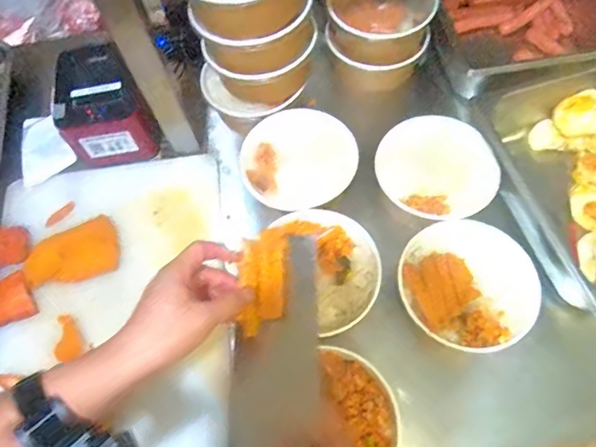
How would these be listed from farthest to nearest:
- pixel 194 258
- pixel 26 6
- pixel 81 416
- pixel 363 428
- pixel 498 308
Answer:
pixel 26 6, pixel 498 308, pixel 363 428, pixel 194 258, pixel 81 416

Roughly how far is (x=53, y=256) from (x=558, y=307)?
693 mm

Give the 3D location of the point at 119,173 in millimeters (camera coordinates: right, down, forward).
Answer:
(-270, -76, 690)

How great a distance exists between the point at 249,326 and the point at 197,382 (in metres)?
0.168

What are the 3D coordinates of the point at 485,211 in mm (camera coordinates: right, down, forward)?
(269, -17, 653)

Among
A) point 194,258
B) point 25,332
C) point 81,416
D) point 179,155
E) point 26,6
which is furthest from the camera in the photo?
point 26,6

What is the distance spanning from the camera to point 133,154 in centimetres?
69.9

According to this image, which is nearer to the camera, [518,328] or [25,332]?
[518,328]

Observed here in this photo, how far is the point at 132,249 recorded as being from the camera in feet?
2.097

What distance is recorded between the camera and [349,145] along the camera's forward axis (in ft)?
2.064

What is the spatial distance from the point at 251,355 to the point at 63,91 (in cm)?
47.5

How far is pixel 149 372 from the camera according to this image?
0.375 metres

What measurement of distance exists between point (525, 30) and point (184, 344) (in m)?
0.783

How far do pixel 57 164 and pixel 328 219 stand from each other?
428 millimetres

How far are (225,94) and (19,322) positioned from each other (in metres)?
0.430

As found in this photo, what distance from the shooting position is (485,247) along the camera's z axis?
0.557 meters

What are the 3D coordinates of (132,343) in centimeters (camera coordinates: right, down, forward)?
(-13.4, 9.8, 37.2)

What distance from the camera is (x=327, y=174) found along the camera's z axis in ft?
2.060

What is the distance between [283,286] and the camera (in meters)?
0.451

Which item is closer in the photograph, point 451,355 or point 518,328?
point 518,328

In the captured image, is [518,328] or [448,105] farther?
[448,105]

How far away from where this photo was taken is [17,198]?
2.223ft

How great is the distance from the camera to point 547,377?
0.582 meters
